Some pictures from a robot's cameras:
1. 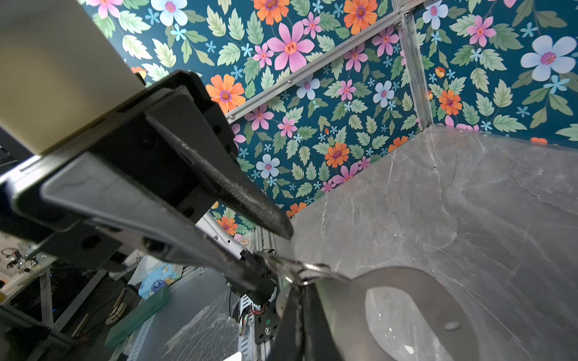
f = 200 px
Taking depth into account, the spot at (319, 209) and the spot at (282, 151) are 24.0 centimeters apart.
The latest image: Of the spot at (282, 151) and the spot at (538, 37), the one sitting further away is the spot at (282, 151).
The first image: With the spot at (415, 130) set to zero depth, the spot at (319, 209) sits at -14.7 centimeters.
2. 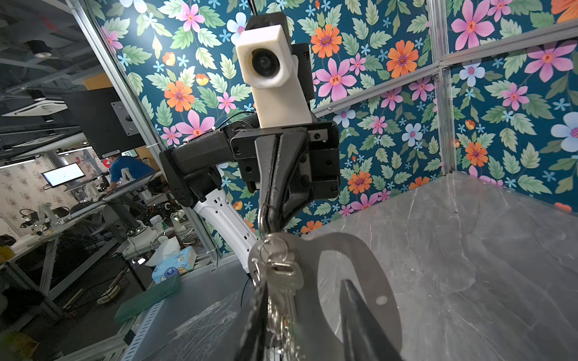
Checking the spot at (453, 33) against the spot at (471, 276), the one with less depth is the spot at (471, 276).
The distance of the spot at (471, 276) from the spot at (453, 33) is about 69.5 centimeters.
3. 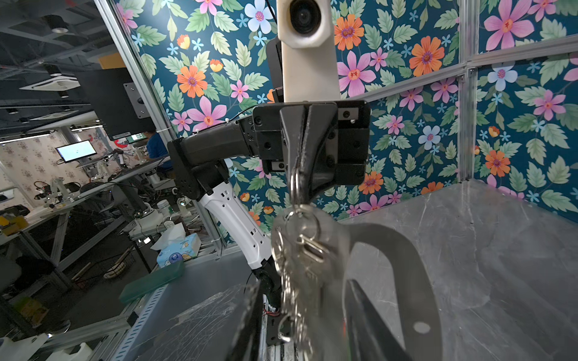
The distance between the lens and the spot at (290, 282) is 9.1 centimeters.
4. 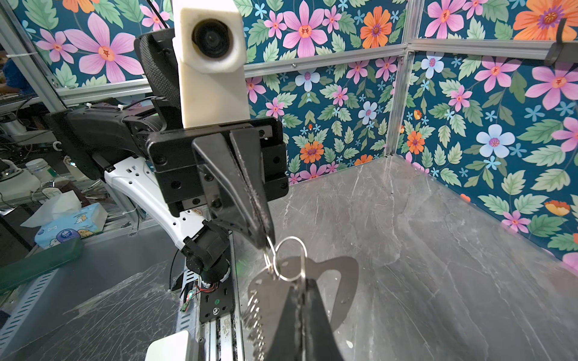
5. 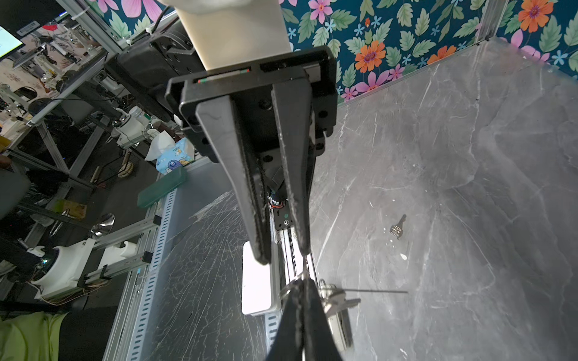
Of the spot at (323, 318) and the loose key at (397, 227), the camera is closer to the spot at (323, 318).
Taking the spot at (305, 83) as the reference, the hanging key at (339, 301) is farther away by 29.3 centimeters.
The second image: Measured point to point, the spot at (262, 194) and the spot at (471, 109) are 84.8 centimeters apart.
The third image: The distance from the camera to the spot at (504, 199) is 63.7 centimeters.
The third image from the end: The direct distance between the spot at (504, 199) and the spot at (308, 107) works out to 80.1 centimeters.
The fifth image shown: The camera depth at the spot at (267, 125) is 13.3 centimeters.
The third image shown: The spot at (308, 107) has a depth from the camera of 15.7 centimeters.
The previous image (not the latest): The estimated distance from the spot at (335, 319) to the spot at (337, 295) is 4.4 centimeters.
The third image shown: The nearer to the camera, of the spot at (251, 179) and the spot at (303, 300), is the spot at (303, 300).
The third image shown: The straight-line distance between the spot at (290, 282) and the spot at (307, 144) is 7.4 centimeters.
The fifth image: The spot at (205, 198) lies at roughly 69.0 centimeters from the camera.
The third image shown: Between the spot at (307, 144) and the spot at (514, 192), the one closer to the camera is the spot at (307, 144).
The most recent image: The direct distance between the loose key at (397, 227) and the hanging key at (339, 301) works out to 19.2 centimeters.
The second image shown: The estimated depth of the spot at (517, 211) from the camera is 55.0 centimeters.
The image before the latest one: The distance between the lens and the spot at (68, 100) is 47.6 centimeters.
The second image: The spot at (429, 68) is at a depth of 73.2 centimeters.
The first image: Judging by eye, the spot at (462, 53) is 57.9 centimeters from the camera.
